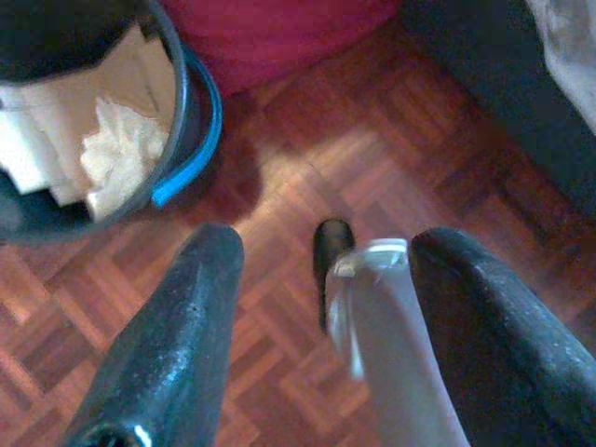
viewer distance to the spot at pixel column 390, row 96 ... 639 millimeters
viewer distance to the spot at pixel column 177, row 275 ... 70 millimeters
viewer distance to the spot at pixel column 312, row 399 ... 634 millimeters
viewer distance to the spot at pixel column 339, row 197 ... 641 millimeters
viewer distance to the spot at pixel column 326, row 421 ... 631 millimeters
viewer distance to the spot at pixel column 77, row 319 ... 658 millimeters
